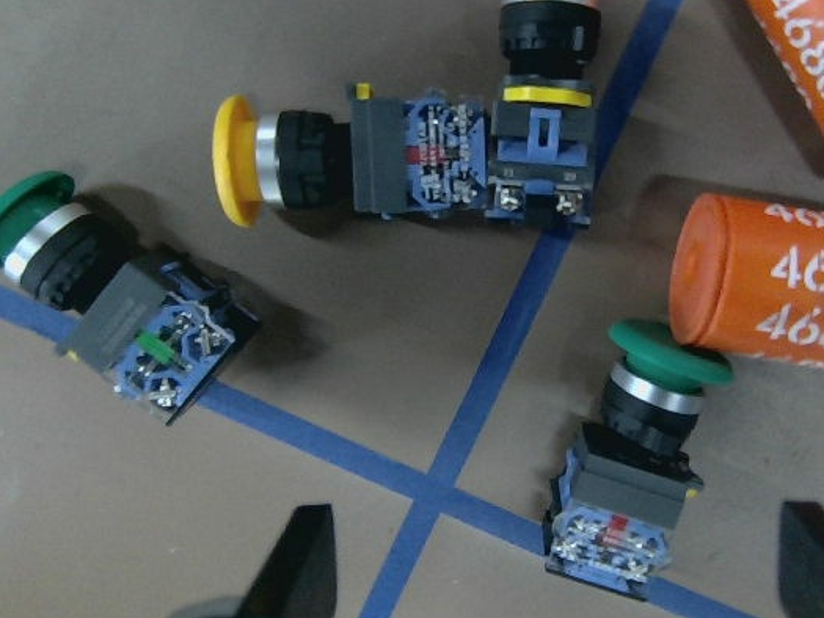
Q: For alignment with the orange cylinder at (823, 289), what lateral step should the arm take?
1. left 7.2 centimetres
2. right 7.2 centimetres
A: 2. right 7.2 centimetres
Q: Quick check: fingertips to the orange cylinder at (823, 289), along the approach axis, how far?
1. 2.2 centimetres
2. 3.6 centimetres
3. 0.8 centimetres
4. 1.3 centimetres
A: 2. 3.6 centimetres
